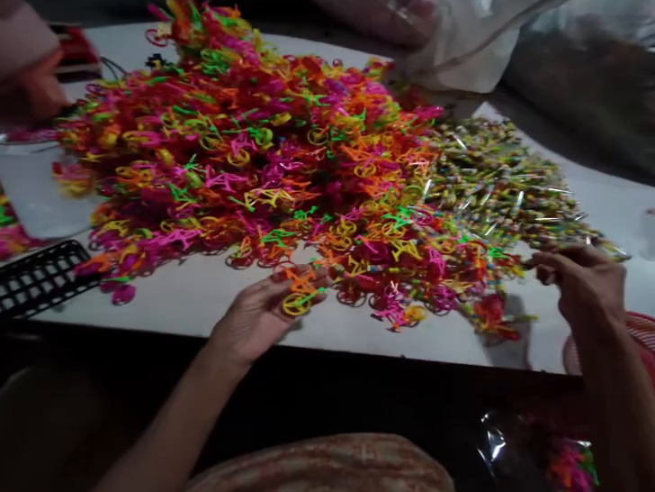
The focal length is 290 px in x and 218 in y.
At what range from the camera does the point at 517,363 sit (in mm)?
359

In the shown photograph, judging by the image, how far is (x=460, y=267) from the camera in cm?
40.1

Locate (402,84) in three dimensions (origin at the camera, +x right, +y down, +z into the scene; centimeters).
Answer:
(18.9, -53.8, 66.6)

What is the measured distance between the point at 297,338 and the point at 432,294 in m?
0.191

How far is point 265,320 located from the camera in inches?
12.15

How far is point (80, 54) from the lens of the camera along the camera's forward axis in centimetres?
62.4

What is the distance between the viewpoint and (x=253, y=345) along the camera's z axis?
289 millimetres

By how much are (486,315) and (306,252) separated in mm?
274

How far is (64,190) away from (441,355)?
0.656 m

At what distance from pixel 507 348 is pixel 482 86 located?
661 mm

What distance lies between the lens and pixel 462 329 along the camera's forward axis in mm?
381

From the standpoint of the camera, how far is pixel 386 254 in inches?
14.35

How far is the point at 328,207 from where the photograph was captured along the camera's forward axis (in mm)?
439

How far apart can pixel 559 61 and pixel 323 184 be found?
60.7 centimetres

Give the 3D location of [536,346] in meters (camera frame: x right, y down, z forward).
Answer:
(0.276, 0.175, 0.374)

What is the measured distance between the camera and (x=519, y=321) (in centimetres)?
37.8

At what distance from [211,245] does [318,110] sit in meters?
0.297

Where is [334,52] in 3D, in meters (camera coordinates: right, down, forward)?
(0.020, -0.713, 0.740)
